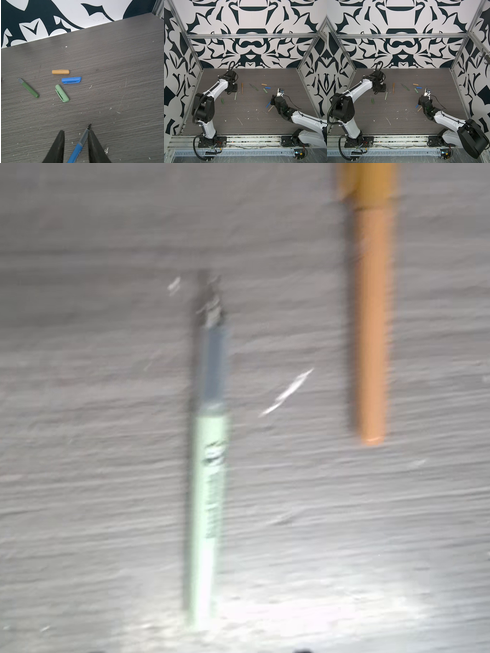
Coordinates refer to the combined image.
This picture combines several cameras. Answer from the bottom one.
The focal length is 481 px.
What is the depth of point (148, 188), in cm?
16.8
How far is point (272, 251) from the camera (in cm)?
17.6
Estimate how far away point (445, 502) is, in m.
0.198
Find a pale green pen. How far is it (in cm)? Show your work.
Position in the image: (208, 477)
Edge pixels: (199, 628), (217, 288)
Apparent span = sqrt((217 - 199)^2 + (628 - 288)^2) = 340 px
Physical span ≈ 12.2 cm
Distance = focal length * physical span / apparent span = 481 * 12.2 / 340 = 17.3 cm
